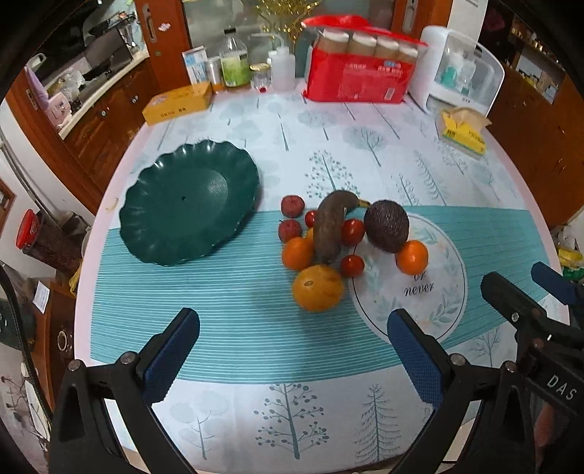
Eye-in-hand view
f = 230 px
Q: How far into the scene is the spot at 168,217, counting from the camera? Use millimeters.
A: 307 mm
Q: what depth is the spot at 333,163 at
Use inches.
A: 14.2 in
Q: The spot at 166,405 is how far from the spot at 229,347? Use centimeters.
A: 12.4 cm
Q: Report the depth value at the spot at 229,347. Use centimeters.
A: 23.6 cm
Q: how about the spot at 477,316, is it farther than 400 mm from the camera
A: nope
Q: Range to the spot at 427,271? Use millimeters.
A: 277 mm
